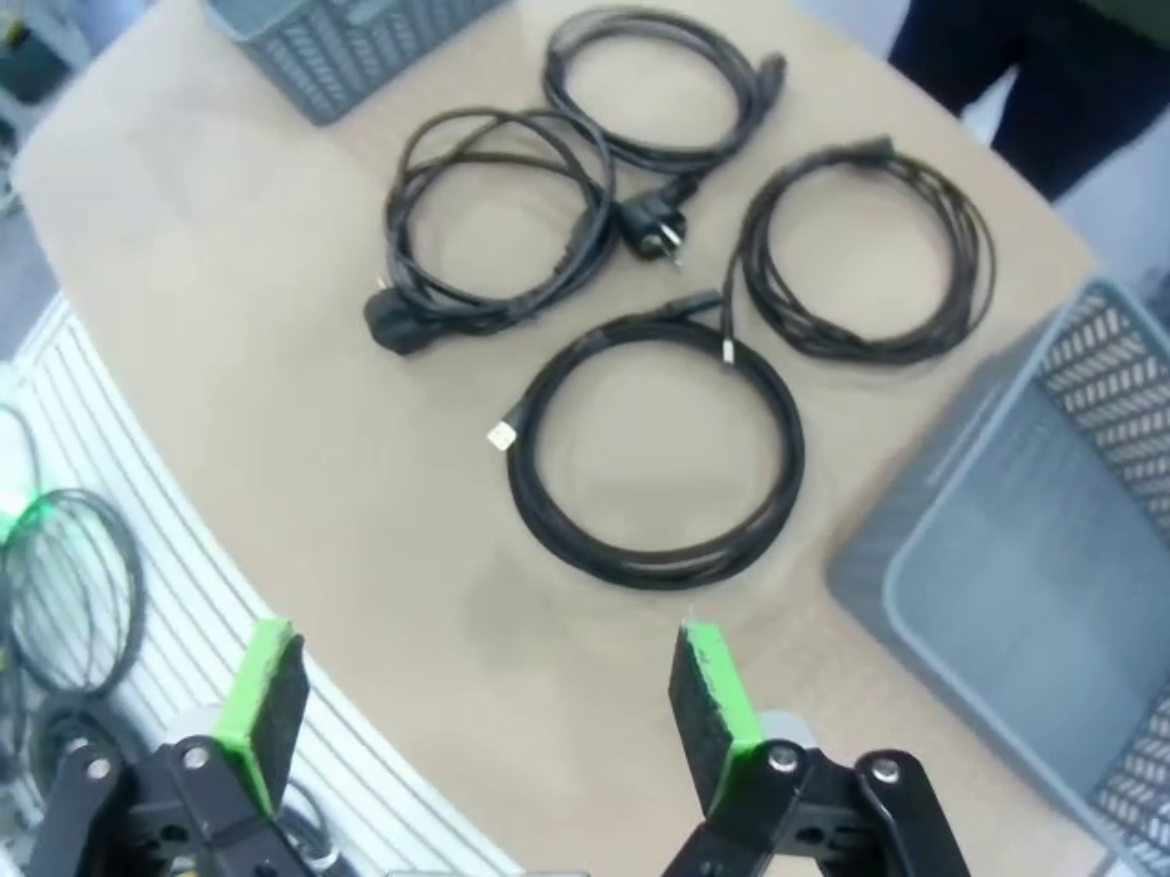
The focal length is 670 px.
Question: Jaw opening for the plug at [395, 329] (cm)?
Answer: 3.0 cm.

